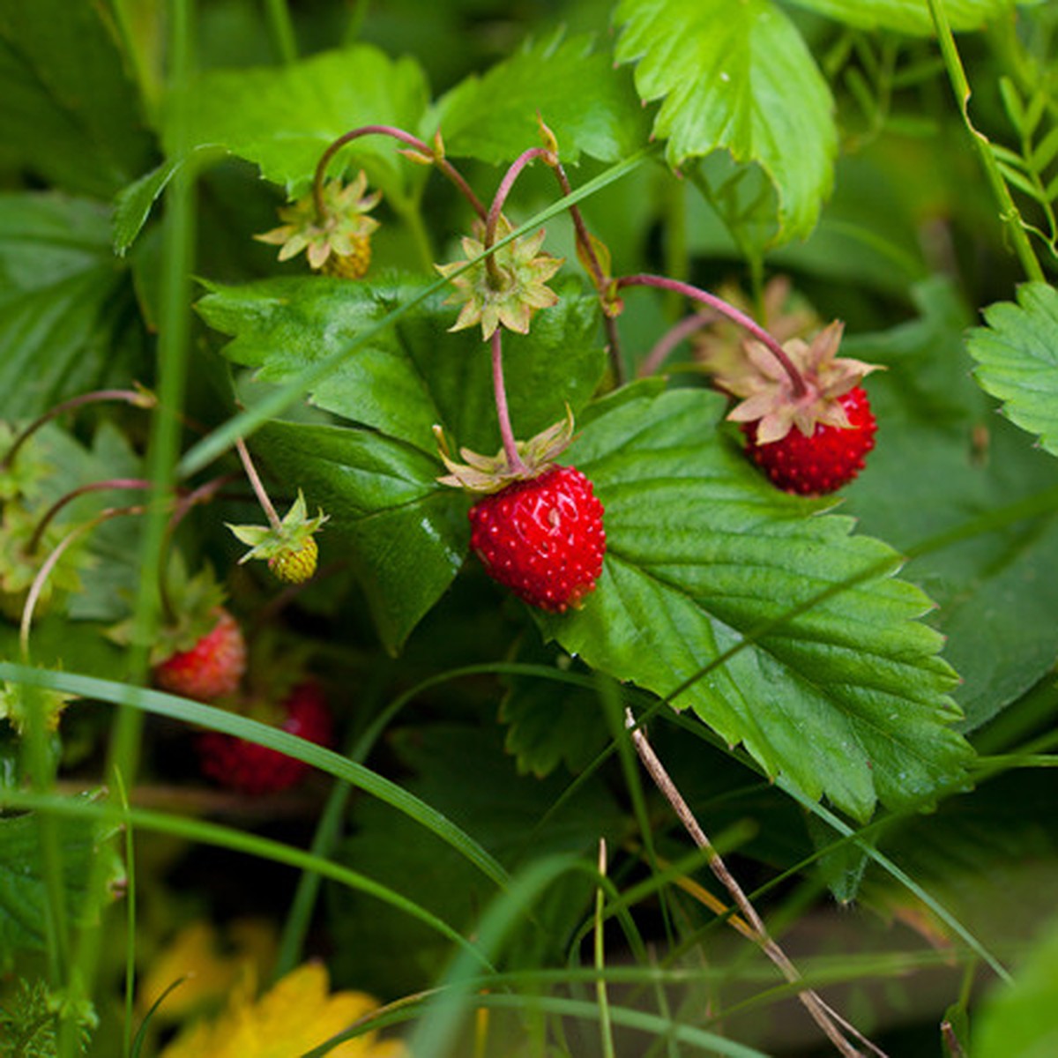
- Depth to the small green leaflet at pixel (766,599), please. [mm] Just the number.
= 149
- In this picture, how far from the camera is the reddish strawberry stem at pixel (596,276)? [mm] Just the number.
= 157
- Can you measure the red ripe strawberry at pixel (541,538) to the drooping flower stalk at pixel (728,314)? [mm] Just the number.
= 26
- Range to the strawberry calyx at pixel (781,391)? [mm] Just the number.
= 156
- I'd like the distance from the camera to the red ripe strawberry at pixel (541,538). [mm] Just the number.
= 143
